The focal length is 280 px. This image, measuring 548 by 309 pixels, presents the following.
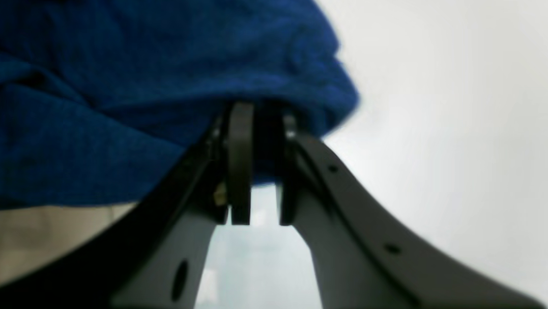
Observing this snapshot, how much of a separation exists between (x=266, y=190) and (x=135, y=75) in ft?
0.28

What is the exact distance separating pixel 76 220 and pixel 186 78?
10.6 cm

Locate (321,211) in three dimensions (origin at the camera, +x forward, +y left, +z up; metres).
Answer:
(0.074, -0.012, -0.015)

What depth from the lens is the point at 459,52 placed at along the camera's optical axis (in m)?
0.14

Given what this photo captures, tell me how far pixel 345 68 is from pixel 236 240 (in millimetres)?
110

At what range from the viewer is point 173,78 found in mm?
121

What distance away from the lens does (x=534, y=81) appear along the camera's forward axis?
14.3cm

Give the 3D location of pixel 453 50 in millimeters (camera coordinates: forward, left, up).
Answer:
(136, -85, 49)

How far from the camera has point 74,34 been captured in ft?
0.39

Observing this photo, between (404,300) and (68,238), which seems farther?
(68,238)

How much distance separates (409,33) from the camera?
13.2 cm

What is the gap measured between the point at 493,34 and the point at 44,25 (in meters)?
0.20

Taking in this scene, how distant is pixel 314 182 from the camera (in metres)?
0.08

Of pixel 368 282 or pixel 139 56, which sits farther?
pixel 139 56

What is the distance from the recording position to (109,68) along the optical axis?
0.12m

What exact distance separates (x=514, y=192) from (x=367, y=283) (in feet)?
0.52

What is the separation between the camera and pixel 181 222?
0.07 metres

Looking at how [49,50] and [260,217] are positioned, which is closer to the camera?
[49,50]

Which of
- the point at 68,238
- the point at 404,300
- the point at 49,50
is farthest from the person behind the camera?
the point at 68,238

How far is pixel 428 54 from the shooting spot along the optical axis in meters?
0.14

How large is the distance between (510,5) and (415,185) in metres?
0.09

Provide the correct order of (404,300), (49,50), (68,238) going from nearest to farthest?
(404,300) < (49,50) < (68,238)

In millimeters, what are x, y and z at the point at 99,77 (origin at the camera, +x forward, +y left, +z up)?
(121, 79, 35)
